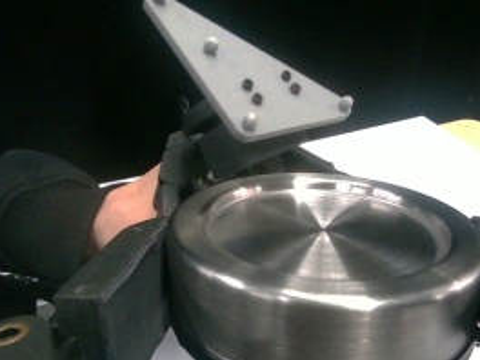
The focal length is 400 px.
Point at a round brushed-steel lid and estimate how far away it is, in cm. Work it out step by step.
Position in the image: (328, 264)
Edges: (168, 261), (475, 317)
Apparent size = sqrt((475 - 168)^2 + (317 - 261)^2) = 312 px
True size: about 6.2 cm
Distance = focal length * true size / apparent size = 400 * 6.2 / 312 = 7.9 cm
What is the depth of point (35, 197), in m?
0.256
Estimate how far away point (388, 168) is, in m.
0.492
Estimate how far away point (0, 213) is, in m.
0.253
